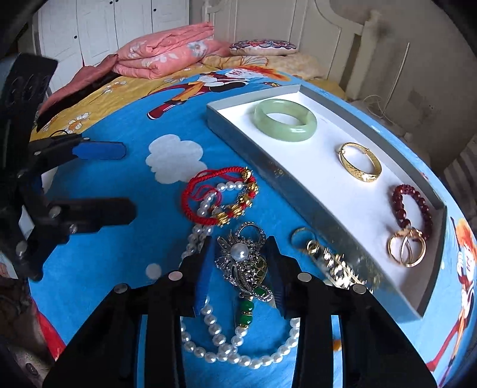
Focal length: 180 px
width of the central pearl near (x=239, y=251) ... 0.5 inches
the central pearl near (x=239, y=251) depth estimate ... 4.4 inches
